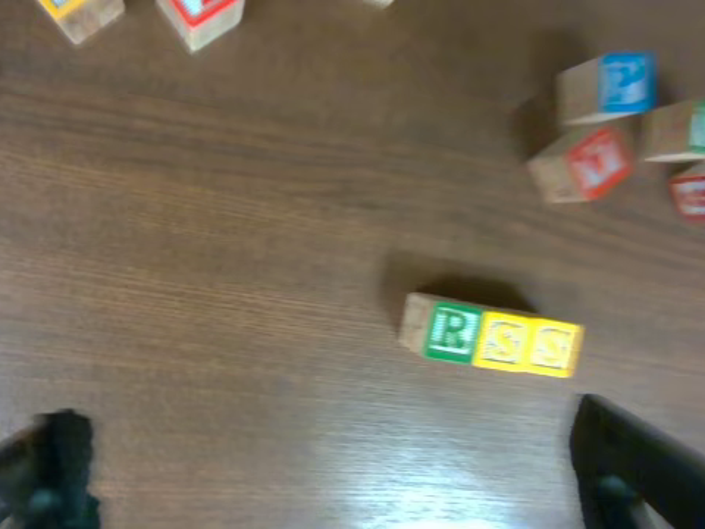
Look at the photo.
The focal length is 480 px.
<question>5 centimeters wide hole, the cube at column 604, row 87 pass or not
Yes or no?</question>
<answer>Yes</answer>
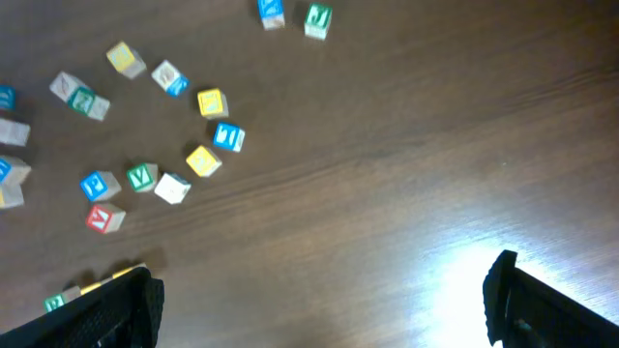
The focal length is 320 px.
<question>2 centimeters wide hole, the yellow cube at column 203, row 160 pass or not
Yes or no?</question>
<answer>No</answer>
